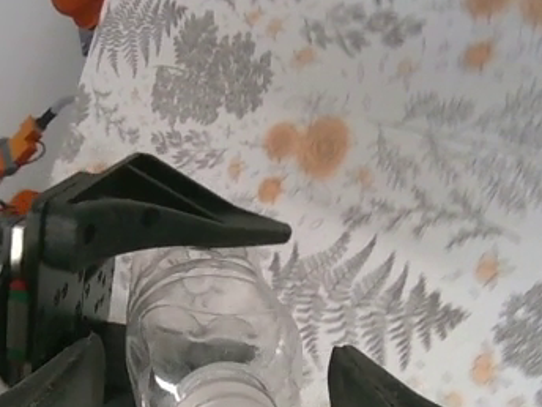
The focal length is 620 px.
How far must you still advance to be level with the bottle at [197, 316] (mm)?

40 mm.

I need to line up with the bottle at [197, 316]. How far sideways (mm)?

Left: 7 mm.

